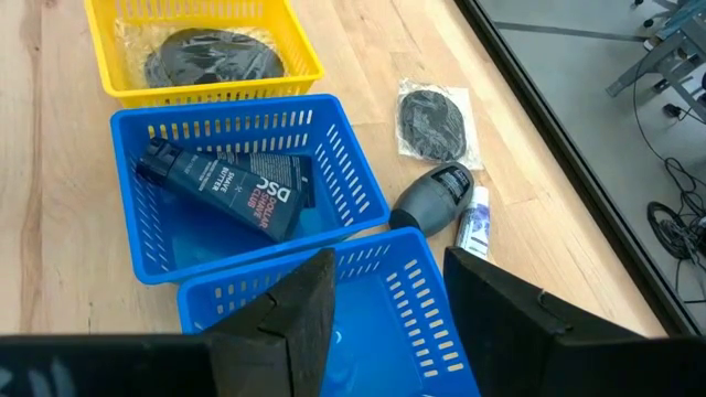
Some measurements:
Relative to the camera, the dark tube at pixel 221,181 sits at a depth of 8.8 inches.
The lateral correction needed for the dark tube at pixel 221,181 is to the left.
